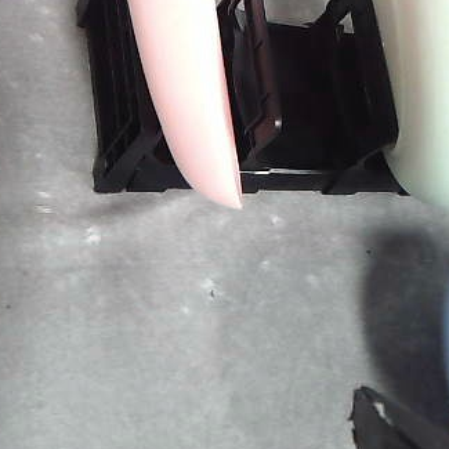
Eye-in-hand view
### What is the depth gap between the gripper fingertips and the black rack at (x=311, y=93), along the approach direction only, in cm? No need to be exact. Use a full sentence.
Counting only the direction the gripper points, the black rack at (x=311, y=93) is ahead of the jaw tips by 33 cm.

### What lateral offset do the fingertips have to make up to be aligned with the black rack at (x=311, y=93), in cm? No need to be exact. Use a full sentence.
Measured sideways from the fingers, the position of the black rack at (x=311, y=93) is 10 cm to the right.

